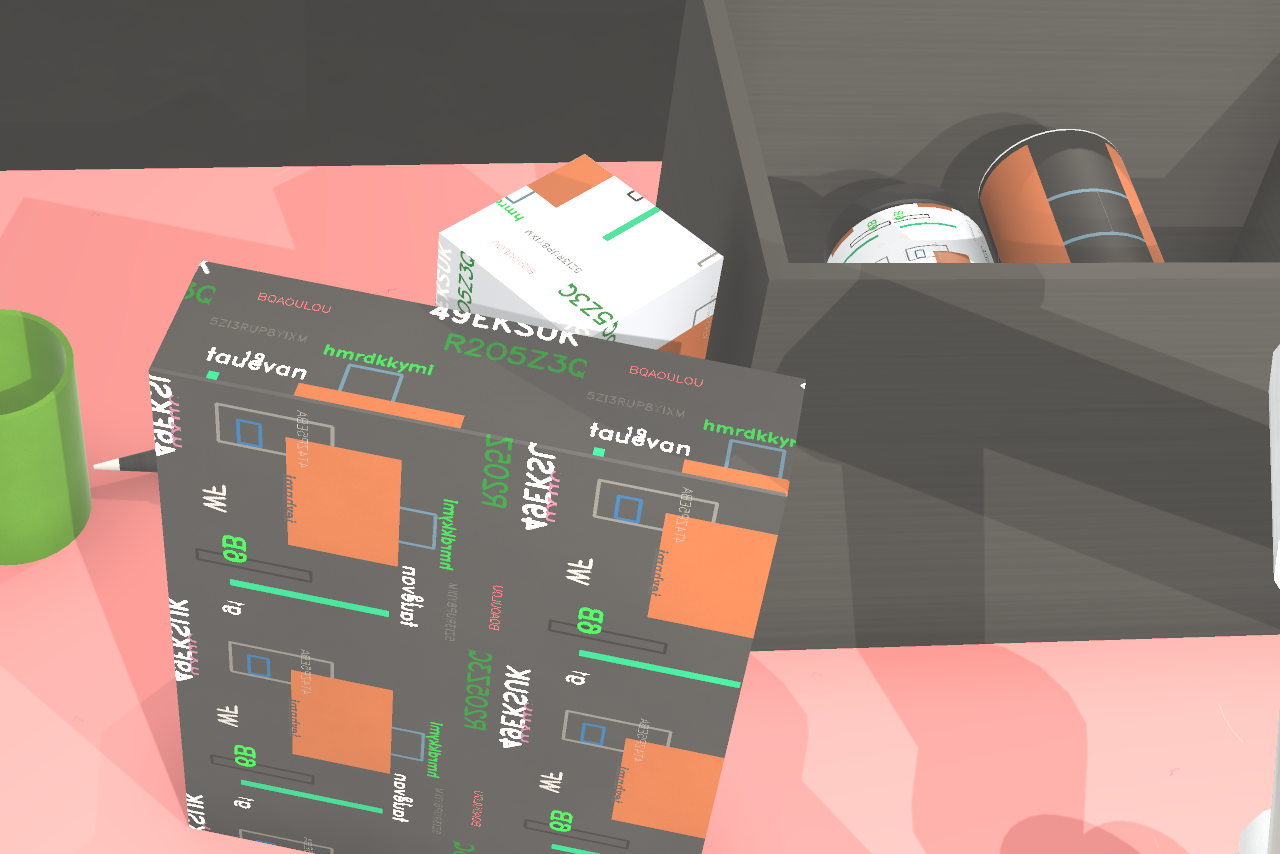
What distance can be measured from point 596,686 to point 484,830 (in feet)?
0.352

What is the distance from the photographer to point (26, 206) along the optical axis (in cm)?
105.3

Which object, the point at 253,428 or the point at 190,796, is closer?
the point at 253,428

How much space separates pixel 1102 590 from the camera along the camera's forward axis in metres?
0.907

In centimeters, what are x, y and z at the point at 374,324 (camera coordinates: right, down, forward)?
(-8.3, -3.2, 65.7)

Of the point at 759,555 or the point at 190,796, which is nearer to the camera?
the point at 759,555

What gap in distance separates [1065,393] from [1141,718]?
178 mm

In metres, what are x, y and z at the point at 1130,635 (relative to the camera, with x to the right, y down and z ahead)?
(0.219, 0.093, 0.934)

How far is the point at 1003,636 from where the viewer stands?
0.923m

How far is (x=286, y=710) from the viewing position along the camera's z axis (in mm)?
750

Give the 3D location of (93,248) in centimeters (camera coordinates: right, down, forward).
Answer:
(-27.1, -8.9, 103.8)

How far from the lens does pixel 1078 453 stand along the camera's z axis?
0.837 metres

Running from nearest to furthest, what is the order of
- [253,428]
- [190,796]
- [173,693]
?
[253,428]
[190,796]
[173,693]

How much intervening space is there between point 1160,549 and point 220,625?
0.404 m

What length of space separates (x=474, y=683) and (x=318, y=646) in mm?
55

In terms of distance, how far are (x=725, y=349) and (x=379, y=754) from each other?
0.680ft

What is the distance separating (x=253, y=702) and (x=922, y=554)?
288 millimetres

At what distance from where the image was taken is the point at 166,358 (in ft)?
2.092

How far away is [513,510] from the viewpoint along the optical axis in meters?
0.652

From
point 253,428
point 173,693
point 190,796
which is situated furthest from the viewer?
point 173,693

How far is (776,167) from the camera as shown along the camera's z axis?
37.82 inches

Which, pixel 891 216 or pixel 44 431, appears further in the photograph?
pixel 891 216

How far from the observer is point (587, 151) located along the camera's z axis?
6.969 feet
